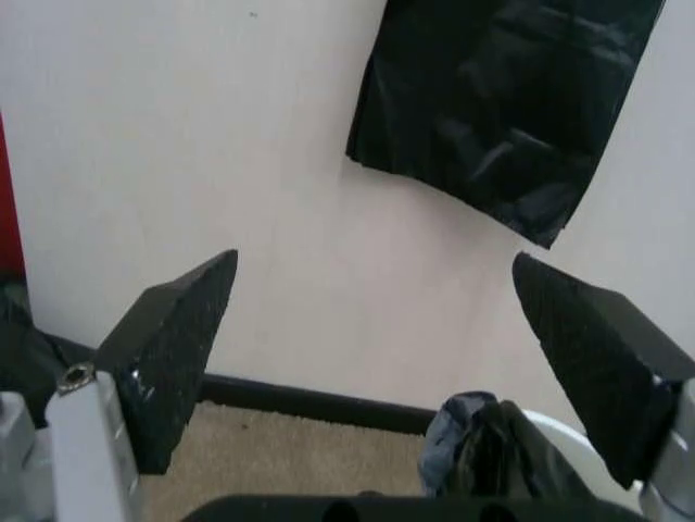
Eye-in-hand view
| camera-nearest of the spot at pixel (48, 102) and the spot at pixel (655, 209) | The spot at pixel (48, 102). |
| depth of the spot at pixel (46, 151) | 438 millimetres. |
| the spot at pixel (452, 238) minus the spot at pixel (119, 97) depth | 137 millimetres. |
